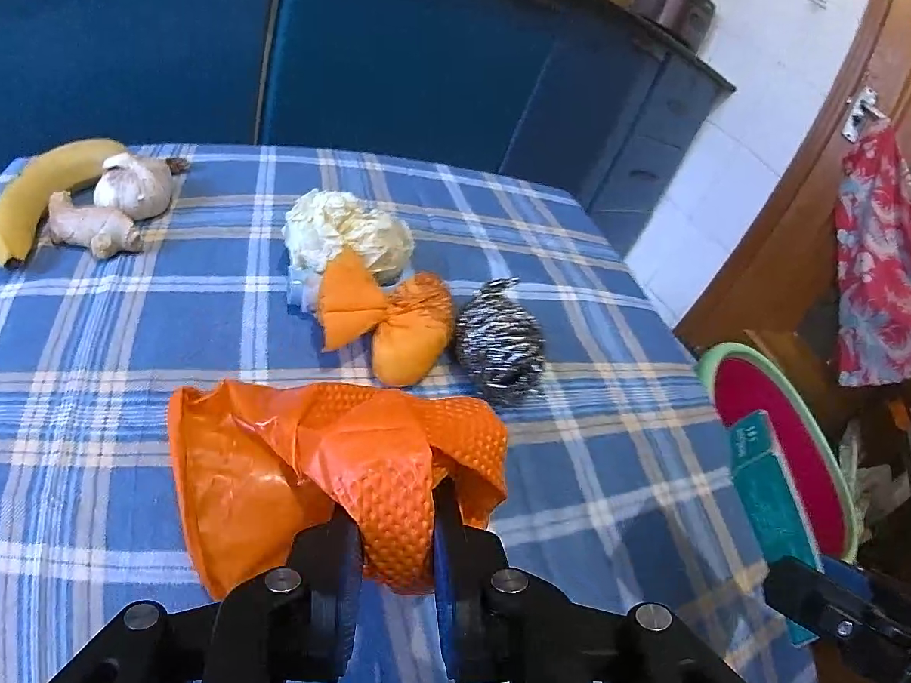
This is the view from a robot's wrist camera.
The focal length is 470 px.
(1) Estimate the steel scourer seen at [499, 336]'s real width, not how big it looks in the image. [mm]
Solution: 44 mm
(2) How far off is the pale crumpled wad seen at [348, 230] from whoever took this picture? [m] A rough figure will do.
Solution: 0.23 m
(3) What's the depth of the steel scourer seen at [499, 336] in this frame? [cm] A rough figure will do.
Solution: 21 cm
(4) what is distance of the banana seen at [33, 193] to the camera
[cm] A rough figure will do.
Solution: 21 cm
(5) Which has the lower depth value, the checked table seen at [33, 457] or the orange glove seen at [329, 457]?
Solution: The orange glove
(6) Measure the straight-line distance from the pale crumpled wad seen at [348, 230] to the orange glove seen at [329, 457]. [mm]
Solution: 155 mm
